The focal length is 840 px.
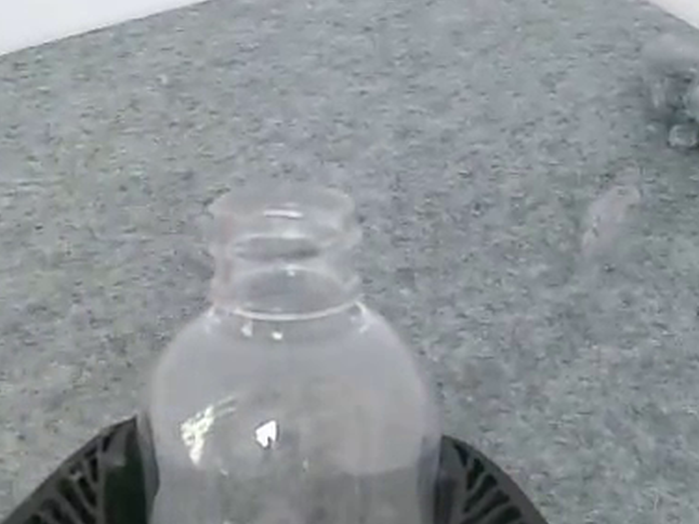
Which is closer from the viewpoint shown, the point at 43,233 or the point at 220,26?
the point at 43,233

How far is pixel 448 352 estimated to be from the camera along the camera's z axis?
30.5cm

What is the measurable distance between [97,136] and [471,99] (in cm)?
18.0

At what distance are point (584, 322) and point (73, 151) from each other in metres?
0.24

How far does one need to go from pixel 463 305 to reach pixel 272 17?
23.1cm

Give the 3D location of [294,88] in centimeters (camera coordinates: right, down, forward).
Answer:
(-2.8, -8.7, 42.2)

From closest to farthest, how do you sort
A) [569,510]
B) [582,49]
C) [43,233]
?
[569,510] < [43,233] < [582,49]

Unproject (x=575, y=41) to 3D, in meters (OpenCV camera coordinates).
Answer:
(0.116, -0.113, 0.442)

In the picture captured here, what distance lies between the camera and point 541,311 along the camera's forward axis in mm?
318

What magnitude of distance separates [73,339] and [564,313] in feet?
0.60

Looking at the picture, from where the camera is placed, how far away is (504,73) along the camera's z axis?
0.42 metres

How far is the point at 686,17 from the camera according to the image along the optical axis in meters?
0.49

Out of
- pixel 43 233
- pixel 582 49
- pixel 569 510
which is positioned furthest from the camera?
pixel 582 49

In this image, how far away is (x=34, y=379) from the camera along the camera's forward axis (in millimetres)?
296

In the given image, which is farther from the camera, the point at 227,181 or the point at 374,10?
the point at 374,10

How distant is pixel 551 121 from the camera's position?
396 mm

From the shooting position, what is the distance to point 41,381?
0.970 feet

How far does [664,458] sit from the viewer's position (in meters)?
0.27

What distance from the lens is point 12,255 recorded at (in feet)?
1.11

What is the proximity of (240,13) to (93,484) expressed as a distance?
1.311 ft

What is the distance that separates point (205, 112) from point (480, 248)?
15.5cm

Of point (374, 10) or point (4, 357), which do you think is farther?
point (374, 10)

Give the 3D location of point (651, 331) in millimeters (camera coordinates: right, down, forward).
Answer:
(110, 25, 310)
